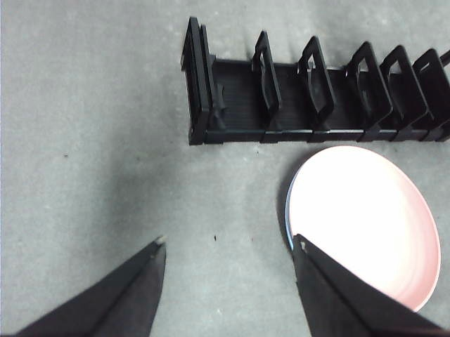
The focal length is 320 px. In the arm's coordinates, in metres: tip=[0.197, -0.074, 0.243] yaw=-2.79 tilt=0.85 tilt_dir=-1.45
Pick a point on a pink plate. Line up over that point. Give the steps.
Pink plate: at (352, 203)
Where the gripper would land: (174, 296)
Gap right in the picture ≈ 0.218 m
Gap up in the picture ≈ 0.116 m
Picture right, in the arm's axes = (cos(yaw), sin(yaw)) = (cos(-2.79), sin(-2.79)) = (-0.939, -0.344)
Picture up, in the arm's axes = (-sin(yaw), cos(yaw)) = (0.344, -0.939)
Move = gap right · picture right + gap up · picture up = 0.218 · (-0.939, -0.344) + 0.116 · (0.344, -0.939) = (-0.165, -0.184) m
Target = tip + move = (0.197, -0.074) + (-0.165, -0.184) = (0.032, -0.258) m
Distance to move = √((-0.165)² + (-0.184)²) = 0.247 m
Lined up already (within 0.02 m)? 0.247 ≥ 0.02, so no
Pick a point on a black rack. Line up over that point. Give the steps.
Black rack: at (258, 100)
Where the gripper would land: (174, 296)
Gap right in the picture ≈ 0.091 m
Gap up in the picture ≈ 0.245 m
Picture right, in the arm's axes = (cos(yaw), sin(yaw)) = (cos(-2.79), sin(-2.79)) = (-0.939, -0.344)
Picture up, in the arm's axes = (-sin(yaw), cos(yaw)) = (0.344, -0.939)
Move = gap right · picture right + gap up · picture up = 0.091 · (-0.939, -0.344) + 0.245 · (0.344, -0.939) = (-0.001, -0.261) m
Target = tip + move = (0.197, -0.074) + (-0.001, -0.261) = (0.196, -0.335) m
Distance to move = √((-0.001)² + (-0.261)²) = 0.261 m
Lined up already (within 0.02 m)? 0.261 ≥ 0.02, so no
